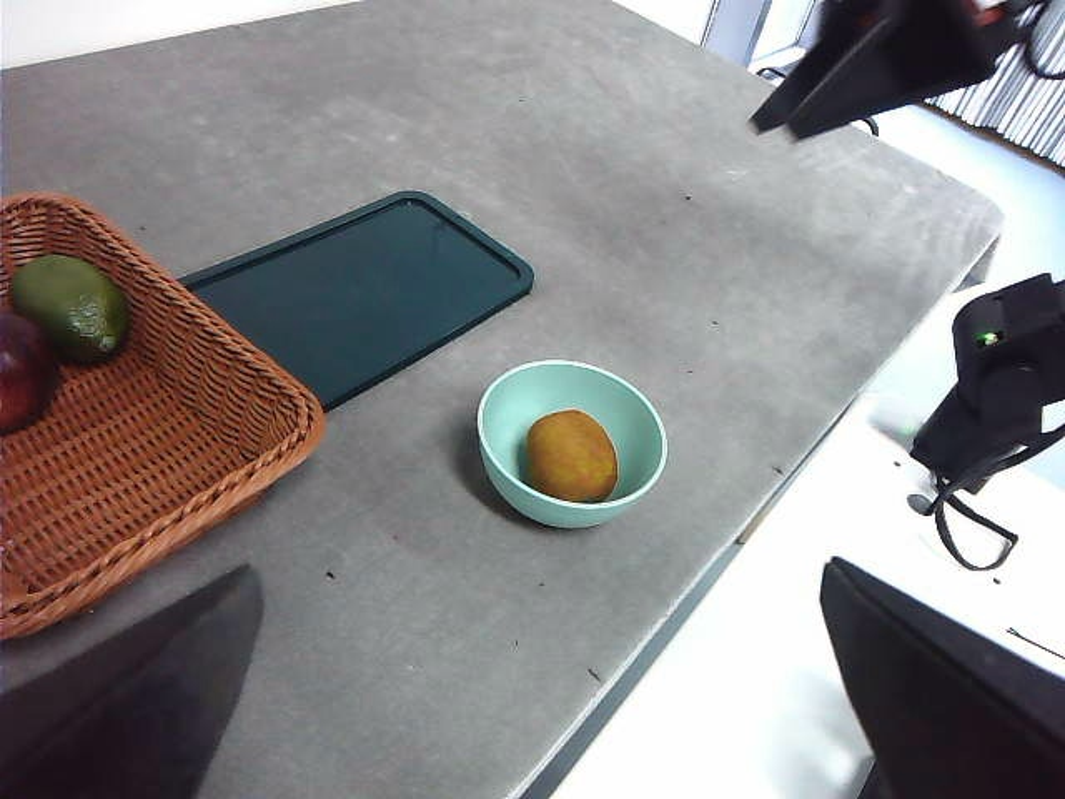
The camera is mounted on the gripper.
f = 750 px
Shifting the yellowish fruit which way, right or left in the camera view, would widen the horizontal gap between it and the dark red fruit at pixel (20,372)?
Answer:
right
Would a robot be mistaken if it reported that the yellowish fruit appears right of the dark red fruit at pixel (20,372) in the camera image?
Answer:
no
